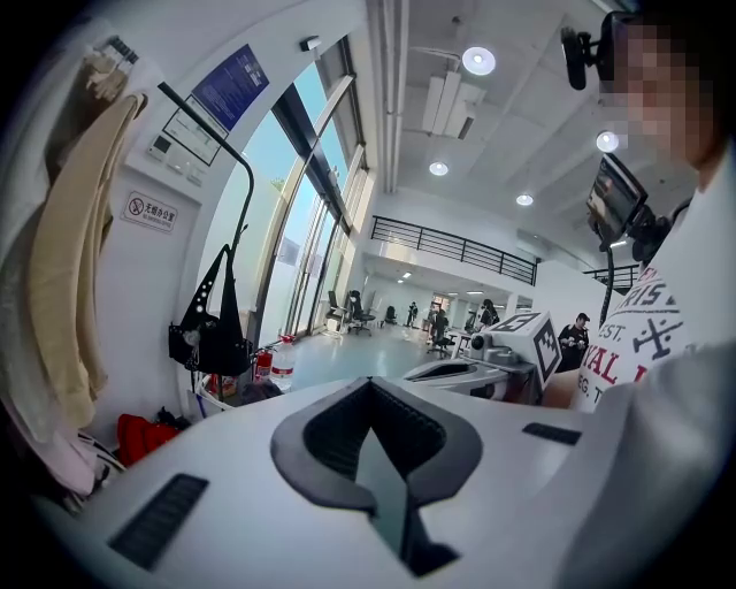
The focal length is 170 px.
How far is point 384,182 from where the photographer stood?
4.919m

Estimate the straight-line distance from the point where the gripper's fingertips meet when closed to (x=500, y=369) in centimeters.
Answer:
11.8

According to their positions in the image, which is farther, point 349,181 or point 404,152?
point 404,152

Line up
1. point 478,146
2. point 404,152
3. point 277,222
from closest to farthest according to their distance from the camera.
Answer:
point 277,222, point 478,146, point 404,152

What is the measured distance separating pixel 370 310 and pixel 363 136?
4675 millimetres

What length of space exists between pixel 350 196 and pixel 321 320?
2988 mm

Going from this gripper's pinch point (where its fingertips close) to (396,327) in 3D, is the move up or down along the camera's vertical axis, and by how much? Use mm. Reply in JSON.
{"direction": "down", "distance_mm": 909}

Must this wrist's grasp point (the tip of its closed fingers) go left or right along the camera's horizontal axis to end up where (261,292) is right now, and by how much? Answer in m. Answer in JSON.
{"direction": "left", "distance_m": 1.140}

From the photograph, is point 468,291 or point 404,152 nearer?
point 404,152

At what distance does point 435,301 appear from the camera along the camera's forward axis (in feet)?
17.183

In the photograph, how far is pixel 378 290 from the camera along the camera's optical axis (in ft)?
17.521

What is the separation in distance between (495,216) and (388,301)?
4.717m

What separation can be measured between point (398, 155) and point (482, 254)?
12.890 ft

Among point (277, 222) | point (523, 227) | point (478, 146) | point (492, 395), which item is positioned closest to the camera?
point (492, 395)

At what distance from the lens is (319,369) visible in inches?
87.39

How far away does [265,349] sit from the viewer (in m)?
1.342

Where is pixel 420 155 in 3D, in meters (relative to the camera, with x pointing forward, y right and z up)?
(3.942, 1.427, 3.815)

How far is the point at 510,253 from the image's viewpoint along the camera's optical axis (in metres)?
4.900

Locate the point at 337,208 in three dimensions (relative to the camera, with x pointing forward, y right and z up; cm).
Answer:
(306.4, -58.0, 161.8)

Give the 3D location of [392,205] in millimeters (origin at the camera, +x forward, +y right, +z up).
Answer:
(5208, 782, 2867)

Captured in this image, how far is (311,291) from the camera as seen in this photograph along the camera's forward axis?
3.096 meters

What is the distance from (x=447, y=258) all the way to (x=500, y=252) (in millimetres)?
1955

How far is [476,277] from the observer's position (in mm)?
5019

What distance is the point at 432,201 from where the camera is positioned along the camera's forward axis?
16.690 feet

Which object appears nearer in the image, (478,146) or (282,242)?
(282,242)

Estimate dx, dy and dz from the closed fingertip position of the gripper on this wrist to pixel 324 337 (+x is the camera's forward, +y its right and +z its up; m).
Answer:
(3.445, -0.923, -0.858)

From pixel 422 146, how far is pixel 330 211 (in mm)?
3229
